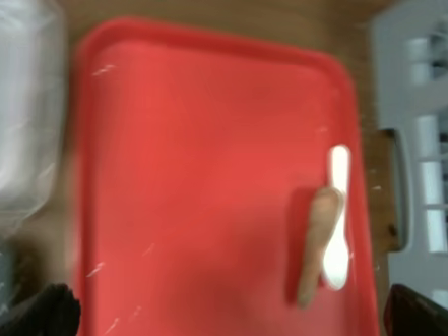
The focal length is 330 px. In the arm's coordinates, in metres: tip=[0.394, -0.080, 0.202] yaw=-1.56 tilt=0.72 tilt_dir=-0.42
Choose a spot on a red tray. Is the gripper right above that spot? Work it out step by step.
Red tray: at (216, 112)
Going straight down, the gripper lands at: (146, 264)
Offset right in the image ≈ 0.061 m
Offset up in the image ≈ 0.150 m
Image right, in the arm's axes = (cos(yaw), sin(yaw)) = (cos(-1.56), sin(-1.56)) = (0.011, -1.000)
Image up, in the arm's axes = (-sin(yaw), cos(yaw)) = (1.000, 0.011)
Move = offset right × image right + offset up × image up = 0.061 × (0.011, -1.000) + 0.150 × (1.000, 0.011) = (0.151, -0.059) m
Target = tip + move = (0.394, -0.080) + (0.151, -0.059) = (0.545, -0.139) m
Distance to move = √(0.151² + (-0.059)²) = 0.162 m
Lined up (within 0.02 m)? 0.162 ≥ 0.02, so no
